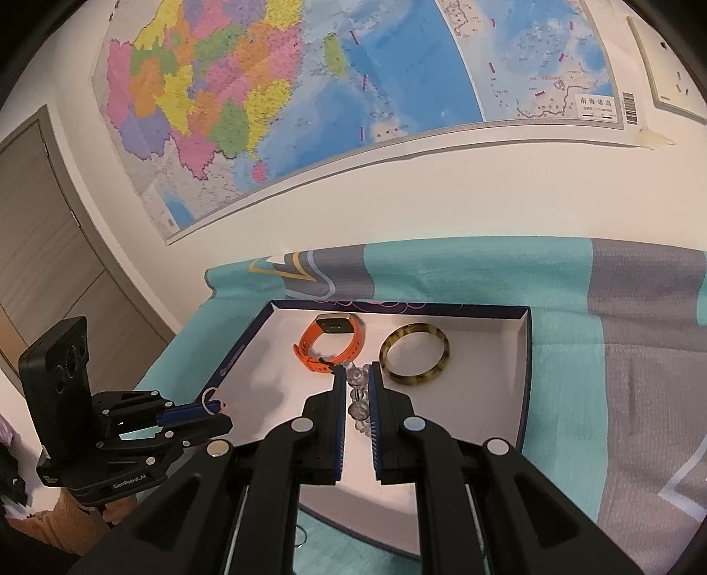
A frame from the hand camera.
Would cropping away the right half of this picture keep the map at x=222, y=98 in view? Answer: yes
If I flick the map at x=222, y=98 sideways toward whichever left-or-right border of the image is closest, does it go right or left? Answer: left
